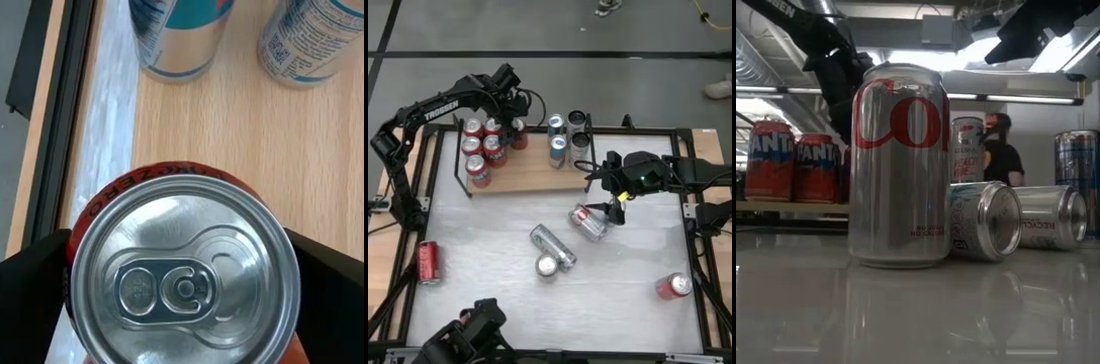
Estimate the straight-line distance from the gripper tips to the board at (316, 152). Give it in centimetres.
14.3 cm

